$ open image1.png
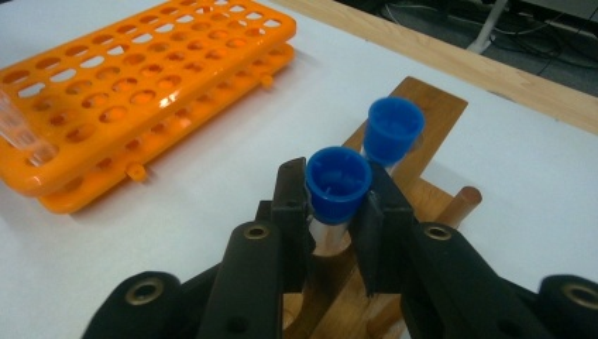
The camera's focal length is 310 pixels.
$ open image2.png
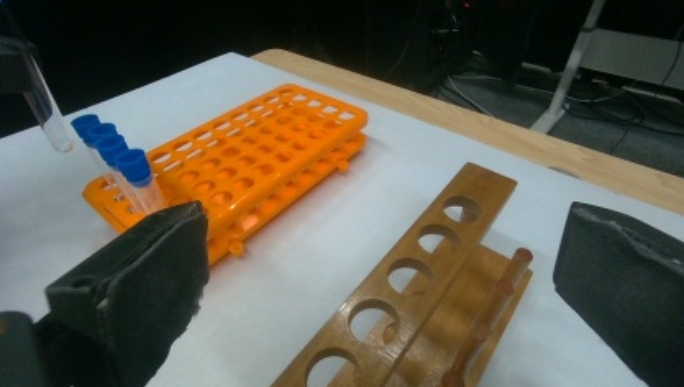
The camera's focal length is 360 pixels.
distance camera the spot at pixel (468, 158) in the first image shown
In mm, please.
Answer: The spot at pixel (468, 158) in the first image shown appears at a camera distance of 244 millimetres.
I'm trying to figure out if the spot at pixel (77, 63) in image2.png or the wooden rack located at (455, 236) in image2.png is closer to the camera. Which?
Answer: Looking at the spot at pixel (77, 63) in image2.png and the wooden rack located at (455, 236) in image2.png, the camera sits closer to the wooden rack located at (455, 236) in image2.png.
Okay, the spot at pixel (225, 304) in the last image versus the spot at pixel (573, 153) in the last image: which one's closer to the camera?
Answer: When the spot at pixel (225, 304) in the last image and the spot at pixel (573, 153) in the last image are compared by distance to the camera, the closer is the spot at pixel (225, 304) in the last image.
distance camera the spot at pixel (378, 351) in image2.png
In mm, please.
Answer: Along the camera's viewing axis, the spot at pixel (378, 351) in image2.png is 148 millimetres out.
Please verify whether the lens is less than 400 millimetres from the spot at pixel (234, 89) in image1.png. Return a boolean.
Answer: True
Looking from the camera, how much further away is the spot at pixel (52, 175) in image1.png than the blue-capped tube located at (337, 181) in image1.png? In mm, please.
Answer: The spot at pixel (52, 175) in image1.png is farther from the camera than the blue-capped tube located at (337, 181) in image1.png by 86 millimetres.
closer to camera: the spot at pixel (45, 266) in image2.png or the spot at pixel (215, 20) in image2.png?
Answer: Comparing the spot at pixel (45, 266) in image2.png with the spot at pixel (215, 20) in image2.png, the nearer to the camera is the spot at pixel (45, 266) in image2.png.
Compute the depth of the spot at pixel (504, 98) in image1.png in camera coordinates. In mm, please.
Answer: The photo places the spot at pixel (504, 98) in image1.png at a depth of 323 millimetres.
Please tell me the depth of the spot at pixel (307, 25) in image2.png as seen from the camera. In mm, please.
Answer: The range from the camera to the spot at pixel (307, 25) in image2.png is 1563 millimetres.
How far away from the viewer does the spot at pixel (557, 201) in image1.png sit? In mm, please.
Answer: The spot at pixel (557, 201) in image1.png appears at a camera distance of 221 millimetres.
